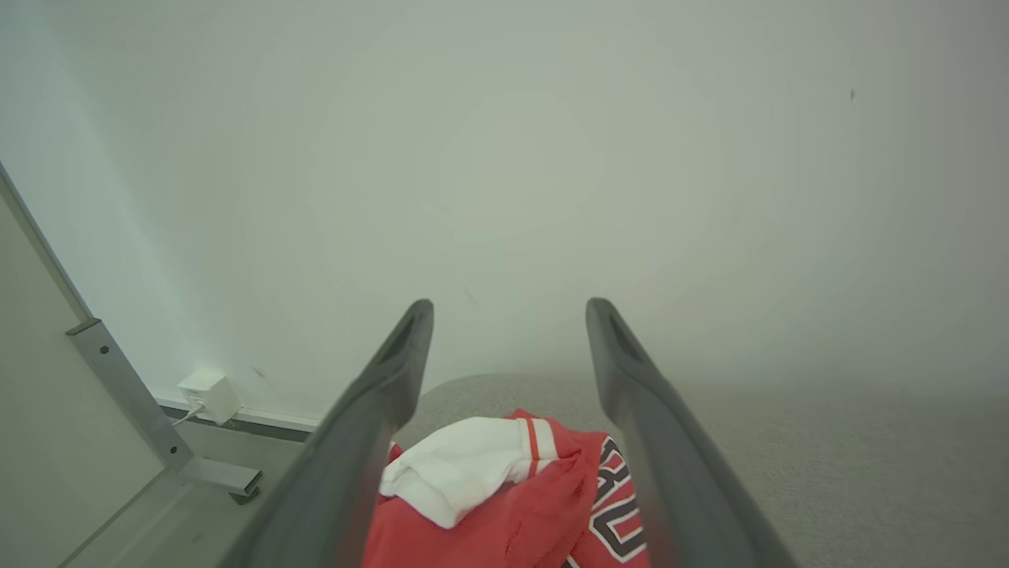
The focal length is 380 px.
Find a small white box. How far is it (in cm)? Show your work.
Location: (208, 391)
Edges: (197, 373), (225, 421)
Span in the image = √((225 − 197)² + (421 − 373)²) = 56 px
Real span ≈ 11.1 cm
Depth = focal length × real span ÷ span in the image = 380 × 11.1 ÷ 56 = 75.3 cm
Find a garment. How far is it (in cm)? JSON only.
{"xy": [545, 495], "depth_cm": 18.6}
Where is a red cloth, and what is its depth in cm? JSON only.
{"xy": [530, 529], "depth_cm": 17.6}
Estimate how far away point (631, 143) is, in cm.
39.7
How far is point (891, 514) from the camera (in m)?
0.231
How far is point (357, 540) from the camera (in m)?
0.063
